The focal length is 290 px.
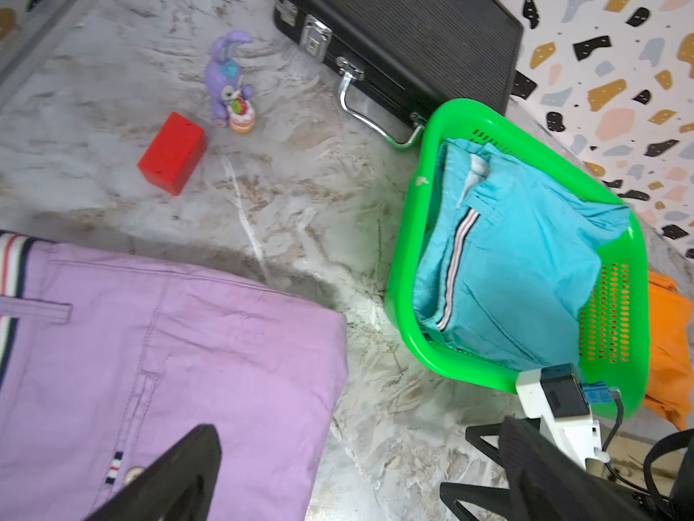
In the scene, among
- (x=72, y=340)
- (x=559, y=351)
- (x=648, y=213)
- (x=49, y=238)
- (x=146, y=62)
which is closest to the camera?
(x=72, y=340)

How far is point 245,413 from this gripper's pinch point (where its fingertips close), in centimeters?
17.5

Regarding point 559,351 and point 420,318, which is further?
point 559,351

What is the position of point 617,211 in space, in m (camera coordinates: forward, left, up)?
(0.361, -0.351, 0.060)

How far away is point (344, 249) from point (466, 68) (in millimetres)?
255

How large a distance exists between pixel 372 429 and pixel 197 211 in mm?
274

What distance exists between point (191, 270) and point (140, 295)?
37 millimetres

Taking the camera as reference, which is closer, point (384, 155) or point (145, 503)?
point (145, 503)

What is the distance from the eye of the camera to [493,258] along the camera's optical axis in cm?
34.1

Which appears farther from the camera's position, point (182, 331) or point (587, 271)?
point (587, 271)

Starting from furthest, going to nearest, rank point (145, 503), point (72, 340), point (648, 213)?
point (648, 213) → point (72, 340) → point (145, 503)

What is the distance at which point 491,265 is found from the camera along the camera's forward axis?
34.1cm

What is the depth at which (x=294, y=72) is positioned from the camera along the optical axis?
34.2 centimetres

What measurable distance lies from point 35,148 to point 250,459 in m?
0.296

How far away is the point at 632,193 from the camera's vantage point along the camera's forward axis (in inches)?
22.51

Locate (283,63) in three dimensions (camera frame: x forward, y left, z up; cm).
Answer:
(34.0, 7.1, 20.9)

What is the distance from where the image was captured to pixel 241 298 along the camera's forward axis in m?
0.247

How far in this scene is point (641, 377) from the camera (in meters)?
0.320

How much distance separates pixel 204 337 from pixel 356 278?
0.161m

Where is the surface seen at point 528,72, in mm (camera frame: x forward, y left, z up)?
(462, -296, 285)

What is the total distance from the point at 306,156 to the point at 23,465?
0.324 metres

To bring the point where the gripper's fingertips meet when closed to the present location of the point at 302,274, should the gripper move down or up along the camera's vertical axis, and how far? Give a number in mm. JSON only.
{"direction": "up", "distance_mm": 38}

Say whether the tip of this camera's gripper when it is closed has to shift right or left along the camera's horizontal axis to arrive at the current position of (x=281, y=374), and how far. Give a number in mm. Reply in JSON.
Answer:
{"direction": "left", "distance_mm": 59}

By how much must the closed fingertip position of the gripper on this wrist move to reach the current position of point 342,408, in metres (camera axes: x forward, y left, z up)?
(0.208, 0.009, -0.093)

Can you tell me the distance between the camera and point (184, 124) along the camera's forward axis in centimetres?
26.7

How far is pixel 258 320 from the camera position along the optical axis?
0.246 meters

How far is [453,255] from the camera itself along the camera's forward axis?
314 mm
